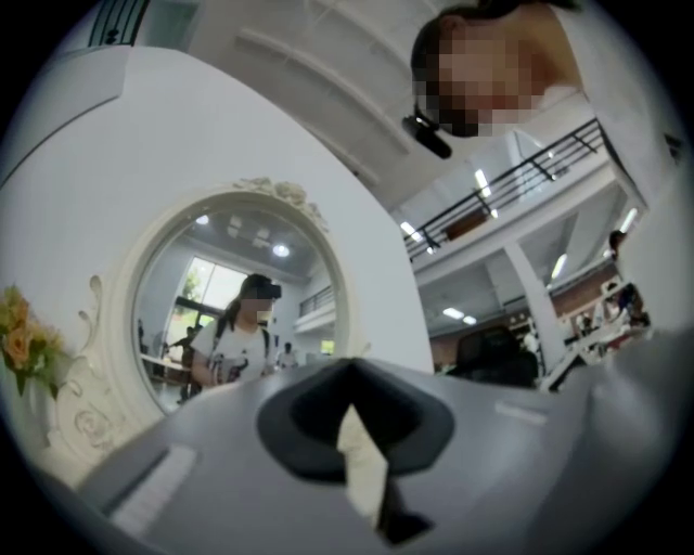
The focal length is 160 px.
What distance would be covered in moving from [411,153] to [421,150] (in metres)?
0.326

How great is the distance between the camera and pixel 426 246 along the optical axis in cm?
343.6

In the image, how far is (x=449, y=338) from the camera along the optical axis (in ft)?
16.977

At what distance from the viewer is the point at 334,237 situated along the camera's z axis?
504mm

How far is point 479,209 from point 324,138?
13.555 feet

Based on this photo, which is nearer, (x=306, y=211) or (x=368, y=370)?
(x=368, y=370)

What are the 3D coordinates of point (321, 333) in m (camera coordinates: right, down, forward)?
(-0.070, 0.146, 0.410)

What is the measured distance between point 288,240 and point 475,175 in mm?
5999

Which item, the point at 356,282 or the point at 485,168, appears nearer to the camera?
the point at 356,282

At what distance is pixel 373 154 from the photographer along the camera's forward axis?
4085mm

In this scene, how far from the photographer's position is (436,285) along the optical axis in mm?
3073

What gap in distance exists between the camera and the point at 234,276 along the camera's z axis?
32.3cm

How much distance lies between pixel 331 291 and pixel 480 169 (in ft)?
19.779

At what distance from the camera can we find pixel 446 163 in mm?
3266

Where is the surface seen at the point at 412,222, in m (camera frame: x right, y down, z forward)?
(2.231, -1.905, 5.289)

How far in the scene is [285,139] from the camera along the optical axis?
635 millimetres

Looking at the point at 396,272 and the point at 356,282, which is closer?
the point at 356,282

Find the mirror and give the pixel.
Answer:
(234, 304)
